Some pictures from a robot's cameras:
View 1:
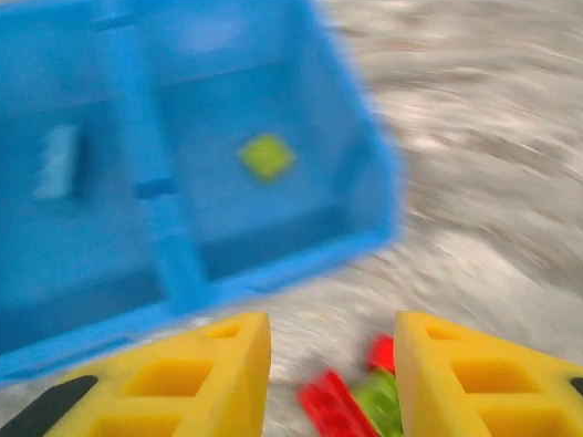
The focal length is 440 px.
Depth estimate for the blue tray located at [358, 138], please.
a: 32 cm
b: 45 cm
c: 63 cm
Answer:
a
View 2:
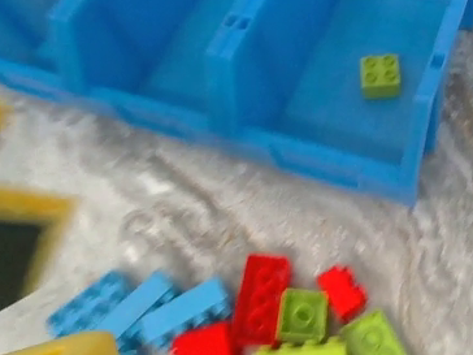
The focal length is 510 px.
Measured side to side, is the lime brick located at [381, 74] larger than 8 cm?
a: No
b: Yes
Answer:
a
